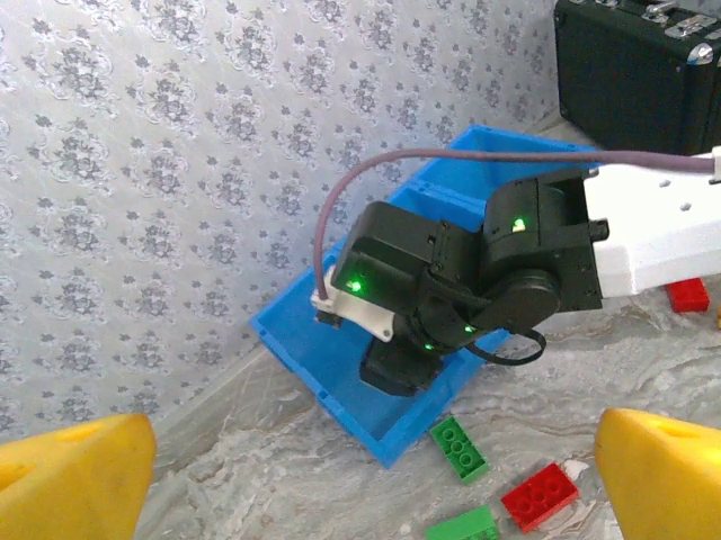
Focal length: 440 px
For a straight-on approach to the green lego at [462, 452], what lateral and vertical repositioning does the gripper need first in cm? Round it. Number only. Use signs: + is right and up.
+10, -30
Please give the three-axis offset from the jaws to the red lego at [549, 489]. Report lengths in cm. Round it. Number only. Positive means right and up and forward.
+17, -29, +21
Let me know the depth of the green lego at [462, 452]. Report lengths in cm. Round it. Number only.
46
